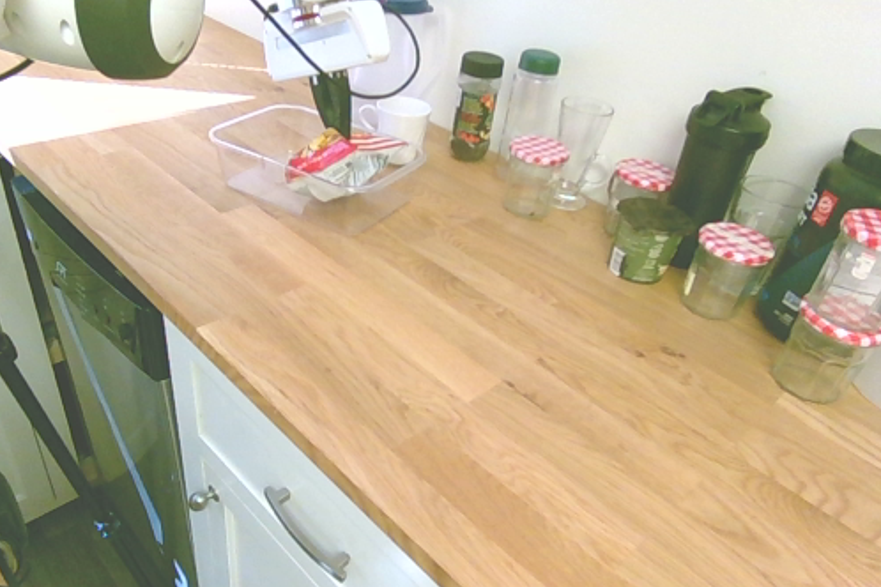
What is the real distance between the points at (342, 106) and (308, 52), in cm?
7.8
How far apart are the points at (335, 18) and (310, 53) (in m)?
0.063
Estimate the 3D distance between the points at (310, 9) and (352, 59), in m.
0.082
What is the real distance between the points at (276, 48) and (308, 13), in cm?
9.0
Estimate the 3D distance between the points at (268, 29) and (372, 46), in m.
0.184
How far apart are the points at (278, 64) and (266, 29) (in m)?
0.046
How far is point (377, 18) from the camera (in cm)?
81.0
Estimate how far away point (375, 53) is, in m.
0.813
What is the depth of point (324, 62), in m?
0.861
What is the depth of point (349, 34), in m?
0.817
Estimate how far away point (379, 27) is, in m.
0.812
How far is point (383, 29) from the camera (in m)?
0.816
